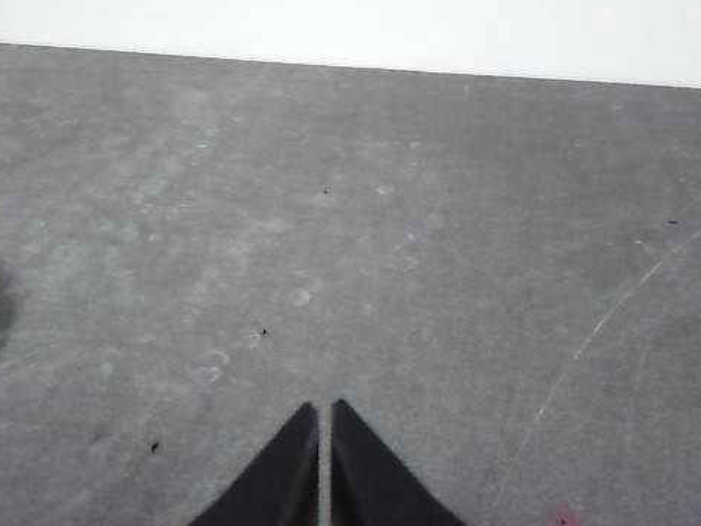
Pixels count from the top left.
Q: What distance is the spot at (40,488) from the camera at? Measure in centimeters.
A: approx. 24.7 cm
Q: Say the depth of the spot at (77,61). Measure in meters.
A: approx. 0.707 m
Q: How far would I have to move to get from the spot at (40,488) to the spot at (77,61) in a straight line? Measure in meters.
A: approx. 0.579 m
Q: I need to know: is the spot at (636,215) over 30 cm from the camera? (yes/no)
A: yes
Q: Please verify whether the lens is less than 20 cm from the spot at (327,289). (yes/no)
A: no
